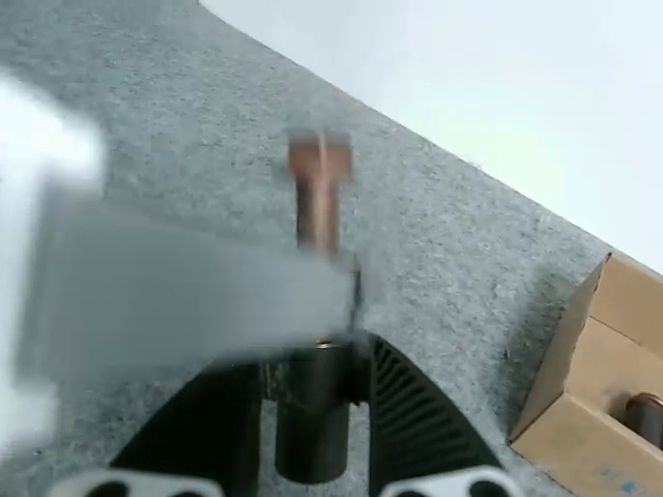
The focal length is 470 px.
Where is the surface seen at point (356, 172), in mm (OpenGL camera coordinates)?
(12, 67, -406)

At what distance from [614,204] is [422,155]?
17.7 cm

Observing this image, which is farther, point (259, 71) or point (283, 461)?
point (259, 71)

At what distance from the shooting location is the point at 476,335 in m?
0.291

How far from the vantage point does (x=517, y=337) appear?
30.1 centimetres

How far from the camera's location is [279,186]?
1.171 feet

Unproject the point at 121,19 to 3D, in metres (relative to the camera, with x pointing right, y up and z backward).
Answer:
(-0.251, 0.261, -0.532)

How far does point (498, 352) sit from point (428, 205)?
15.0 cm

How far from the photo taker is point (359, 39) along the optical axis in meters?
0.502

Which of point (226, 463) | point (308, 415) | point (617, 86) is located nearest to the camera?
point (226, 463)

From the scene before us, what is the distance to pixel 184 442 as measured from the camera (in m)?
0.081

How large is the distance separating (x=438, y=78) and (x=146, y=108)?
0.275 meters

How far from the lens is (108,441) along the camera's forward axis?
0.190 metres

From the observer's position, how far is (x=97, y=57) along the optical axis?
445 millimetres

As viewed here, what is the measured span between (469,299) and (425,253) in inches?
1.90

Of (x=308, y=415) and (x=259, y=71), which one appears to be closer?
(x=308, y=415)

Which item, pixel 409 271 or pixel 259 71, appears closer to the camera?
pixel 409 271

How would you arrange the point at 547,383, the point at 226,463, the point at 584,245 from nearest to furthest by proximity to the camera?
the point at 226,463
the point at 547,383
the point at 584,245

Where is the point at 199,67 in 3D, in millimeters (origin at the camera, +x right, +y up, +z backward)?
(-148, 187, -484)

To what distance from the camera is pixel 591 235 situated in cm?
43.1

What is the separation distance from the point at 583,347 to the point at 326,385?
25.5cm

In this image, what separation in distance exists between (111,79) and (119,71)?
0.019m

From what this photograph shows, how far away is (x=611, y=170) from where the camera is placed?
40.6cm
